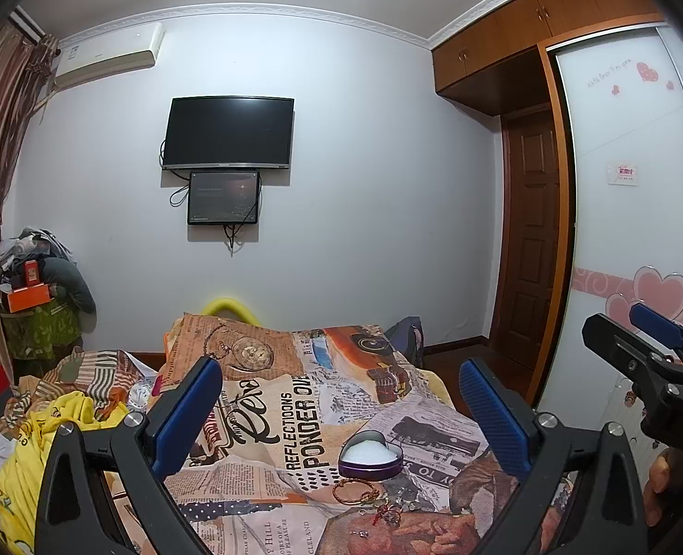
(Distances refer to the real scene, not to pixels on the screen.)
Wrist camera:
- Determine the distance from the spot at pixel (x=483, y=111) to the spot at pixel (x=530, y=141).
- 0.49 metres
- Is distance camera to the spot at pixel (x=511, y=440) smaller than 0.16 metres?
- yes
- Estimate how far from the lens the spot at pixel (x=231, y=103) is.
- 1.29 metres
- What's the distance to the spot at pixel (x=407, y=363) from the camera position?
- 0.89 metres
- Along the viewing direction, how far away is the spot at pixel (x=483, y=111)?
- 1.88 metres
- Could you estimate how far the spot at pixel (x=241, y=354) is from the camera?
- 0.77 metres
